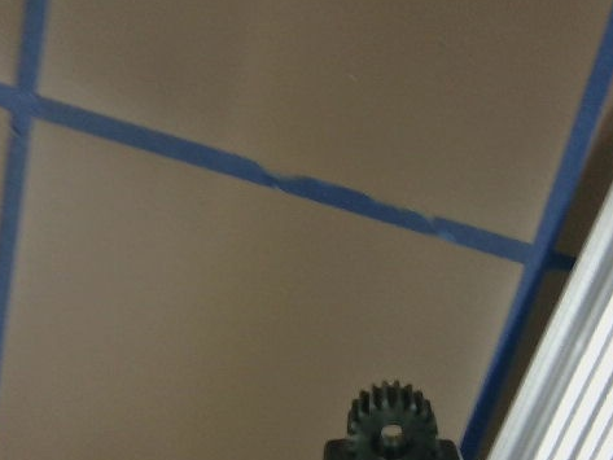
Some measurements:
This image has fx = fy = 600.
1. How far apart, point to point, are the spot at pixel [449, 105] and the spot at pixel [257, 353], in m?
0.152
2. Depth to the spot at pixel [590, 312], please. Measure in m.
0.294
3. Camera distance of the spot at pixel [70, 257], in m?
0.303
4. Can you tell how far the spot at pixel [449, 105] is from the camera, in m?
0.273
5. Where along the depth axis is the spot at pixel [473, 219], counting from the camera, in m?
0.284
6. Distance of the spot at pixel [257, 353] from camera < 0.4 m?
yes
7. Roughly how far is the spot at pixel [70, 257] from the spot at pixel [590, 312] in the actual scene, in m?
0.260
